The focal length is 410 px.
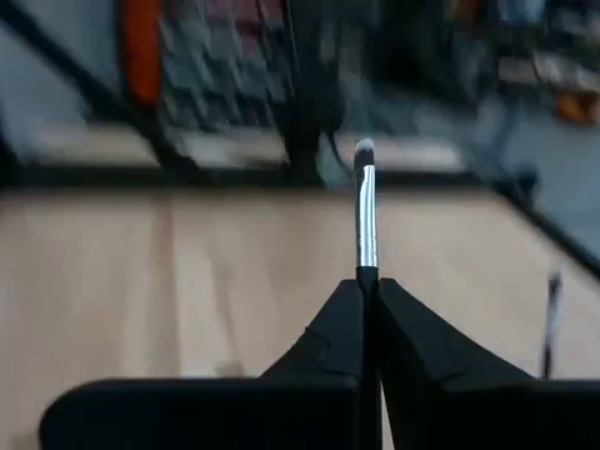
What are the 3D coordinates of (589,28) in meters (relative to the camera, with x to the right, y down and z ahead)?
(3.355, -2.284, 4.442)

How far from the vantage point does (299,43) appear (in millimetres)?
501

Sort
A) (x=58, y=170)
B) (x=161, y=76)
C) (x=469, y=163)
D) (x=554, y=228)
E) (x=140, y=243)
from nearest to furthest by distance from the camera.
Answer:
(x=140, y=243), (x=58, y=170), (x=554, y=228), (x=469, y=163), (x=161, y=76)

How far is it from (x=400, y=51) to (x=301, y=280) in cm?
24.4

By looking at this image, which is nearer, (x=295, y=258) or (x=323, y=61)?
(x=295, y=258)

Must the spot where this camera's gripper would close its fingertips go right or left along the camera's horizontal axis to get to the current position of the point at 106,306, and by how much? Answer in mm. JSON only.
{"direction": "left", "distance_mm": 187}

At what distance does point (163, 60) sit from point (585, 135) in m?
4.278

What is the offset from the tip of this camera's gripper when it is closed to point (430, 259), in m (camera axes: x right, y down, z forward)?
(0.148, 0.025, 0.394)

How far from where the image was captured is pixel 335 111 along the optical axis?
0.519 metres

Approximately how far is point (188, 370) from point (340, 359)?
0.971ft

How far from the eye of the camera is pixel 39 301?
360 millimetres

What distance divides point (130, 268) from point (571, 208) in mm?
3049

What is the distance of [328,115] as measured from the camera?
0.520 metres

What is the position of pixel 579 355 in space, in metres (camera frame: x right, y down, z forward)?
(0.294, 0.138, 0.404)

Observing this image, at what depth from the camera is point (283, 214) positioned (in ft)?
1.738

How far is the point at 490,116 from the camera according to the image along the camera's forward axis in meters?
3.669

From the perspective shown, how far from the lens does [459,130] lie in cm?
336.5

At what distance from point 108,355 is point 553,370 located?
40.8 centimetres

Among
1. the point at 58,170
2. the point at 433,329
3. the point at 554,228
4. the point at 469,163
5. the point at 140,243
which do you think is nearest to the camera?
the point at 433,329

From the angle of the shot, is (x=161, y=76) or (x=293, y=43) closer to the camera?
(x=293, y=43)

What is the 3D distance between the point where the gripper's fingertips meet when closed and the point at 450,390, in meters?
0.055

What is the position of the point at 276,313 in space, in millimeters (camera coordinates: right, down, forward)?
(-21, 84, 390)

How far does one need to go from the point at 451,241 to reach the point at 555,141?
13.386ft

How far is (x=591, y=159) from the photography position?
3.572 metres

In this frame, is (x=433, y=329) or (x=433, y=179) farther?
(x=433, y=179)

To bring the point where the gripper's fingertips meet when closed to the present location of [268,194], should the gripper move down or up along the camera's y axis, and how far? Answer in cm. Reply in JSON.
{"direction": "up", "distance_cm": 6.1}

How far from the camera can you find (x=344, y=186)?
59.3 centimetres
